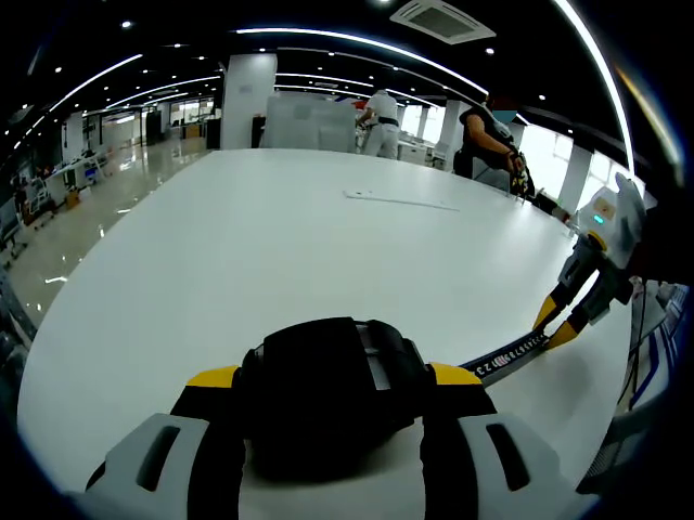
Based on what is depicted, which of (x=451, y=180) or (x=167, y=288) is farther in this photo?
(x=451, y=180)

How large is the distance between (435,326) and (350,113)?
1118 millimetres

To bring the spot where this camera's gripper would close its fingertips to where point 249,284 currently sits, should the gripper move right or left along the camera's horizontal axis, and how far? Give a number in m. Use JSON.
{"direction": "left", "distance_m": 0.097}

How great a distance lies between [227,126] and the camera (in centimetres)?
348.2

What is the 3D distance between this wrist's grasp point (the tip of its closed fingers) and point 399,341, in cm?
4.5

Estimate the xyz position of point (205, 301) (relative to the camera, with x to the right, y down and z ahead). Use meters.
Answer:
(-0.130, 0.035, 0.189)

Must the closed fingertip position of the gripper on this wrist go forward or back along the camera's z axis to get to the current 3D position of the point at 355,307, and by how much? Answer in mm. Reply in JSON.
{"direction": "forward", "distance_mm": 102}

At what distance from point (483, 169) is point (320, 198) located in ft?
4.23

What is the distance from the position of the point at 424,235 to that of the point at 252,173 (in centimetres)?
46.0

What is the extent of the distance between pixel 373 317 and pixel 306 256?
0.11m

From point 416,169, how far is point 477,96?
554.8cm

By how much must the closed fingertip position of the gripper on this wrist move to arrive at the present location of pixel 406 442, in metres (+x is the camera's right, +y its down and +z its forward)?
(0.040, 0.062, 0.000)

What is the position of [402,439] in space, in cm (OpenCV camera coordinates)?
(4.1, 11.8, 11.8)

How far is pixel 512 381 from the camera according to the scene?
0.15 metres

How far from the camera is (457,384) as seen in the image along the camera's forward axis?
0.08 m

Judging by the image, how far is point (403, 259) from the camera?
11.82 inches

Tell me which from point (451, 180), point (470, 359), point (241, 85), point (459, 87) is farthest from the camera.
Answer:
point (459, 87)

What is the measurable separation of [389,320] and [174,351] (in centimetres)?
19.4

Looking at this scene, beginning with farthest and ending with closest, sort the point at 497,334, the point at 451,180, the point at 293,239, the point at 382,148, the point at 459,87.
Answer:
the point at 459,87, the point at 382,148, the point at 451,180, the point at 293,239, the point at 497,334

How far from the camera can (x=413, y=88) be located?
475.9 centimetres

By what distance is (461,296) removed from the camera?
0.25 meters

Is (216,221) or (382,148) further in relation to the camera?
(382,148)

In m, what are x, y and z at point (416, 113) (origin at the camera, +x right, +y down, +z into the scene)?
(2.165, -4.380, 5.308)

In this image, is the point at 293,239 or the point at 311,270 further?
the point at 293,239

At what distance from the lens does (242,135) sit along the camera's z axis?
3.71m

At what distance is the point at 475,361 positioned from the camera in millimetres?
158

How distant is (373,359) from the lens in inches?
2.93
